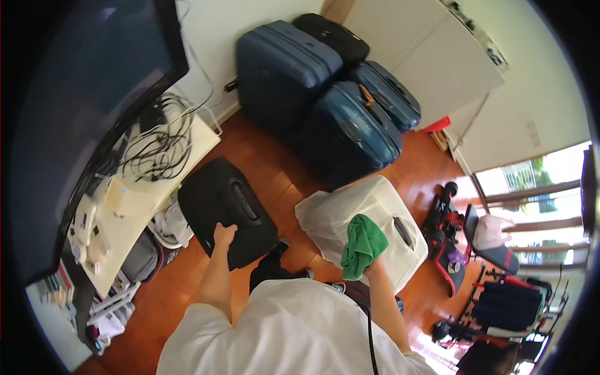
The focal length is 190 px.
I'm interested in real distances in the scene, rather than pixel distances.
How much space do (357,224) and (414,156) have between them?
5.262ft

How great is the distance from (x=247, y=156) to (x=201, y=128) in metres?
0.688

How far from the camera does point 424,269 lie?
1404mm

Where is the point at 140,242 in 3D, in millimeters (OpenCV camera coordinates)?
(-810, 242, 671)

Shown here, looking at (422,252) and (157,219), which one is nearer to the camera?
(422,252)

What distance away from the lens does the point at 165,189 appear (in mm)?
493

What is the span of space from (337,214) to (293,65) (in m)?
0.666

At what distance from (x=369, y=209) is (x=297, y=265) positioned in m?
0.819

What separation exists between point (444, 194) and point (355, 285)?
135.1cm

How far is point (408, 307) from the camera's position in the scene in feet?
4.990

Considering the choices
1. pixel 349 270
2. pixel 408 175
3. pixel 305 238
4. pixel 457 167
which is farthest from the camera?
pixel 457 167

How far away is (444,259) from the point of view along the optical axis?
5.005 feet

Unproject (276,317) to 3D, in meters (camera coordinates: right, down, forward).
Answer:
(-0.041, 0.189, 0.245)

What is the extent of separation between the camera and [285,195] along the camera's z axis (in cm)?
136.5

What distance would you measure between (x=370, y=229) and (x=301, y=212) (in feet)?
2.768

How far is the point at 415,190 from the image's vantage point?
1.722 metres

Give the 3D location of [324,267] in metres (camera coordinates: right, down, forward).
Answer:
(0.154, 0.558, 1.364)

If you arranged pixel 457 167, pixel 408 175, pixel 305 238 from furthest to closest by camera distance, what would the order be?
pixel 457 167 → pixel 408 175 → pixel 305 238

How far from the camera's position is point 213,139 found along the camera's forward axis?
1.824 feet

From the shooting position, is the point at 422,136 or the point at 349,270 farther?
the point at 422,136

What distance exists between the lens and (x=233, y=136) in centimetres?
121.5

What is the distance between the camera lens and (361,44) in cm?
86.7

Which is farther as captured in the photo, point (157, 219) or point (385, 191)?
point (157, 219)
